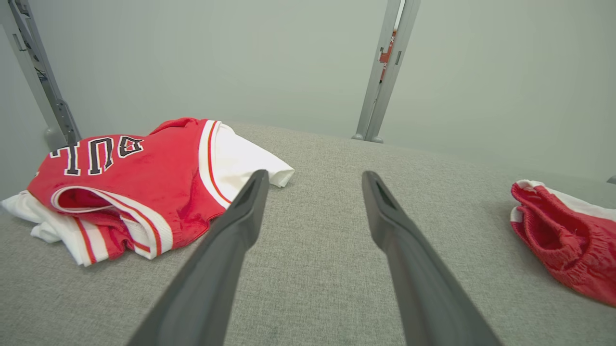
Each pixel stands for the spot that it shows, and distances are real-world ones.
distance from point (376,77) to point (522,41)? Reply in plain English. Straight line: 38.8 cm.
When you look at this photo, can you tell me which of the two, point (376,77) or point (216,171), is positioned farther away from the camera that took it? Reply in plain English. Point (376,77) is deeper.
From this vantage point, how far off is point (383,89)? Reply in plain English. That's 69.1 cm.
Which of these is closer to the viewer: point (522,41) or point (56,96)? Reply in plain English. Point (522,41), by the look of it.
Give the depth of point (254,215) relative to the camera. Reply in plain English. Roughly 8.3 cm.
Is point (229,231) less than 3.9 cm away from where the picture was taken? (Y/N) N
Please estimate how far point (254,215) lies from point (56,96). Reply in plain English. The distance is about 106.6 cm.
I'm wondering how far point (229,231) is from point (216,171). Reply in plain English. Roughly 21.8 cm.
